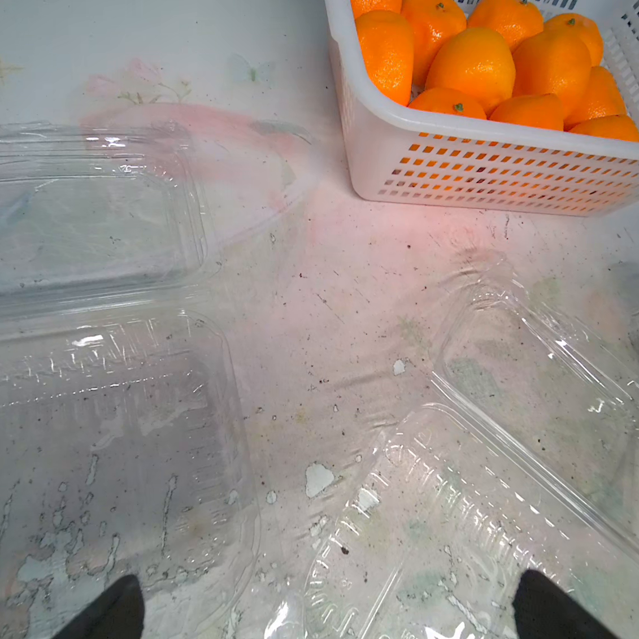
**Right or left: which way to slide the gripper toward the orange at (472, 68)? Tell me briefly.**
I'd say right.

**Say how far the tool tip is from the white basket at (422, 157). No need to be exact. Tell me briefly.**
Around 0.26 m, I'd say.

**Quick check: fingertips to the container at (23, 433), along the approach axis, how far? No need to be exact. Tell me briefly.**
Approx. 0.12 m.

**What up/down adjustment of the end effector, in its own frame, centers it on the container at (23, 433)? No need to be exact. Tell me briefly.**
Go 0.04 m down.

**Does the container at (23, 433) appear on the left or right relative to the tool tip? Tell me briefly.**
Left!

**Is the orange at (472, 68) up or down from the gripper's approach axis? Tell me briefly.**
Move the gripper up.

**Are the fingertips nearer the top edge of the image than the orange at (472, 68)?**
No.

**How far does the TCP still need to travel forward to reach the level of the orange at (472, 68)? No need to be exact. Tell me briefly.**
0.30 m forward.

